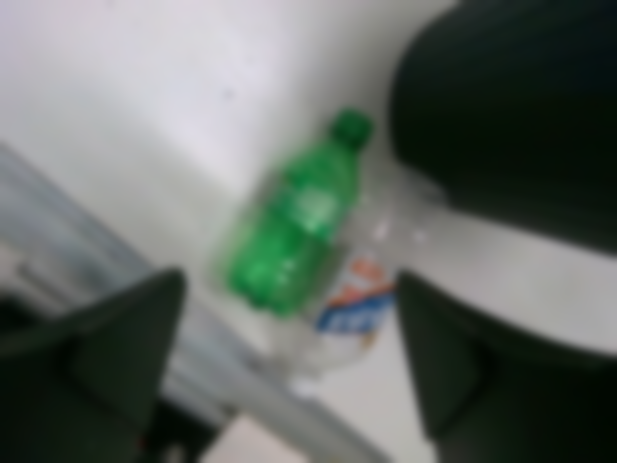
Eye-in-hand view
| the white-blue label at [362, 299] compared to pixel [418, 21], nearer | white-blue label at [362, 299] |
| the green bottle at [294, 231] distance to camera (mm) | 264 |
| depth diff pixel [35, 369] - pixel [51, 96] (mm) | -182 |
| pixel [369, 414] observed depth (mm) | 382 |
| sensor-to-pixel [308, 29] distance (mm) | 294 |
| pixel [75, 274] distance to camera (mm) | 275 |
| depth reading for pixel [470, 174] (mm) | 248 |
